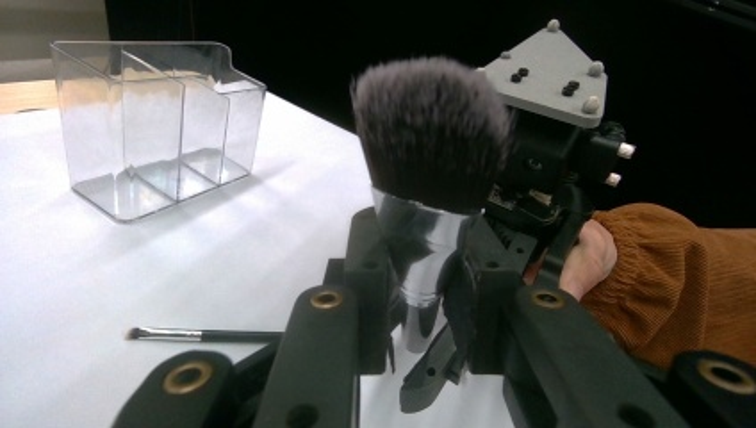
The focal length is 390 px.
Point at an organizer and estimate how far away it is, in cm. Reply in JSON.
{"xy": [161, 107], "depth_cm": 23.7}
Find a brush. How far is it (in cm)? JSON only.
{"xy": [139, 334], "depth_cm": 19.8}
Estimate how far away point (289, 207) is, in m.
0.337
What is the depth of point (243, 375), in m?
0.063
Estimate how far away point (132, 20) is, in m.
1.067
